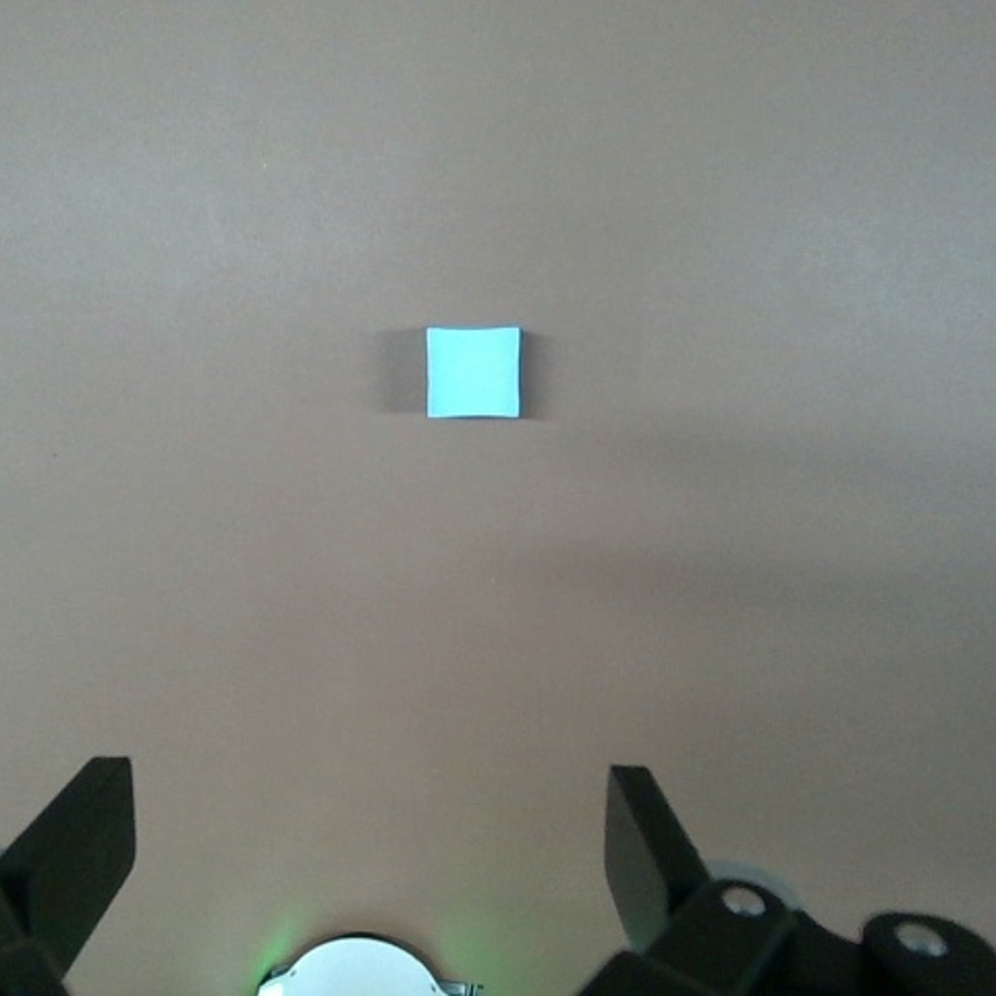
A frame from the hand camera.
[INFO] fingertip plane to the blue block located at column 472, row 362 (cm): 38
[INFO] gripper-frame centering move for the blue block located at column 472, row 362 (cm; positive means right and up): 4, 13
